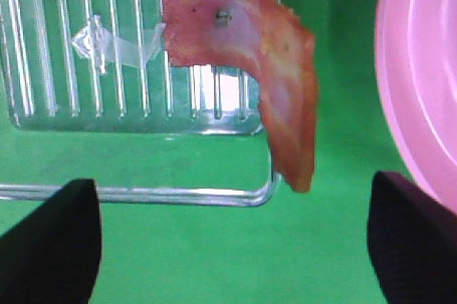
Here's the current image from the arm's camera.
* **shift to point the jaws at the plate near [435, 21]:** right: 7.9 centimetres, up: 2.6 centimetres
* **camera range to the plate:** 18.9 centimetres
